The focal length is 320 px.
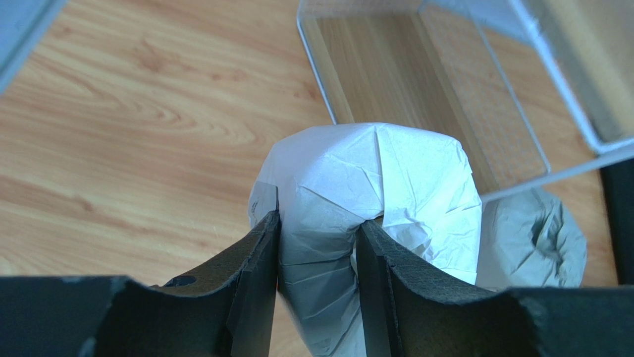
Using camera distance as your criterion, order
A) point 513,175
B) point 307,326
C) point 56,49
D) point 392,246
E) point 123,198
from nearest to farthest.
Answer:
point 392,246, point 307,326, point 123,198, point 56,49, point 513,175

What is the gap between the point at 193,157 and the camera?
340mm

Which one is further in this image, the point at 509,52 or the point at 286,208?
the point at 509,52

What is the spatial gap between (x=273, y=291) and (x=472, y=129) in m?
0.416

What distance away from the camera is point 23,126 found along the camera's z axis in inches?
11.98

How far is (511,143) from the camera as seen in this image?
46.9 cm

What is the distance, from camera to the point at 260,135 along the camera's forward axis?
0.368 metres

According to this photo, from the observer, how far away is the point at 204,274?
0.079 metres

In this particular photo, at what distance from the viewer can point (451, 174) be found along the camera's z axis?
136 millimetres

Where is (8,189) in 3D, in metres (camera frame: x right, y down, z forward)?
(-0.283, 0.007, 0.287)

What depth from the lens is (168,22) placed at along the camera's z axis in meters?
0.378

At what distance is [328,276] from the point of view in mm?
126

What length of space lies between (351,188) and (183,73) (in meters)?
0.322

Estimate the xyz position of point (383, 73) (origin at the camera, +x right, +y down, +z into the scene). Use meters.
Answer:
(0.083, -0.144, 0.427)

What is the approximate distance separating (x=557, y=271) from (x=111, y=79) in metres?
0.470

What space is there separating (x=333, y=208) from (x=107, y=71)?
1.136ft

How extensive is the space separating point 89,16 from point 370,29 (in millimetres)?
340

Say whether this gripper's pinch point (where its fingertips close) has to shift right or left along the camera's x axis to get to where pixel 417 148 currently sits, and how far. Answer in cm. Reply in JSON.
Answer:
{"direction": "right", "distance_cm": 3.9}

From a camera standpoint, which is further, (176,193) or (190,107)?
(190,107)

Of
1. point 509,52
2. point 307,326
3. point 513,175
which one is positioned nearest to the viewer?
point 307,326

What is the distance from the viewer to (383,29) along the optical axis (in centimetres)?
45.1

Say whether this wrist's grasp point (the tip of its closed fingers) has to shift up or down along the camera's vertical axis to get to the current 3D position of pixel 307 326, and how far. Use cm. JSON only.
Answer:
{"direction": "down", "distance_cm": 3.9}

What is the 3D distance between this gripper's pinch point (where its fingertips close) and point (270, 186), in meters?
0.029

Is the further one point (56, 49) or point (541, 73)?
point (541, 73)

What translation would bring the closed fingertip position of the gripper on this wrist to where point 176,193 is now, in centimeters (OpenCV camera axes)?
(-14.6, -0.7, 17.6)

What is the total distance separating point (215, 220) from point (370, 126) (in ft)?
0.811

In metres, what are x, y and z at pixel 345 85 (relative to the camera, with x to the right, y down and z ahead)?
(0.030, -0.120, 0.403)
